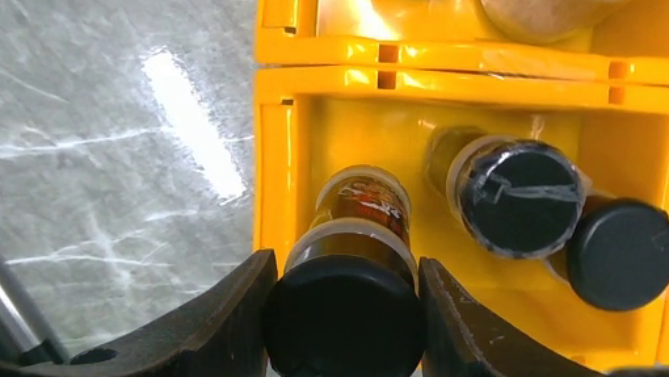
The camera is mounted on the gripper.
> how much distance between gripper fingers and the small dark bottle at <618, 262>
9.5 centimeters
